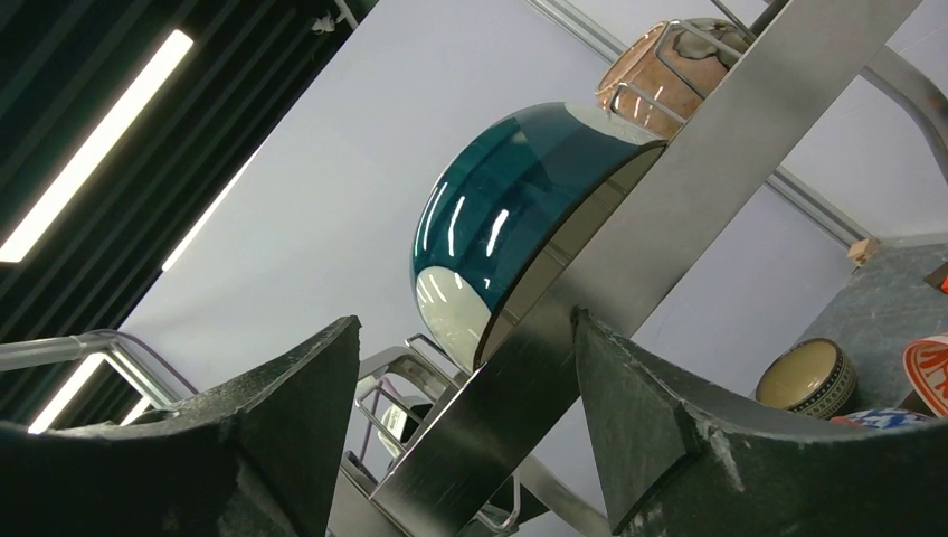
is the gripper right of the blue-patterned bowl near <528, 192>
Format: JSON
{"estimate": false}
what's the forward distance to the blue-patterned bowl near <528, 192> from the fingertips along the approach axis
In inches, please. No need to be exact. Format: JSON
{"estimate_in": 1}
